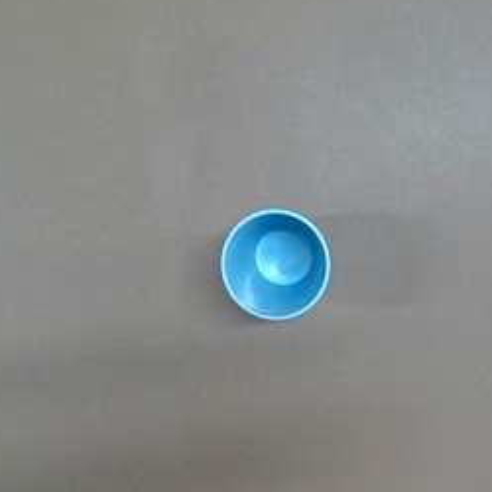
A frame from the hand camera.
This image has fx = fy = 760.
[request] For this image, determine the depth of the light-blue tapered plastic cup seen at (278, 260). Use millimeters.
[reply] Close to 631 millimeters.
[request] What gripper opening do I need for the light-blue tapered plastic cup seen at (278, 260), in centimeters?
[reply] Looks like 8.5 centimeters.
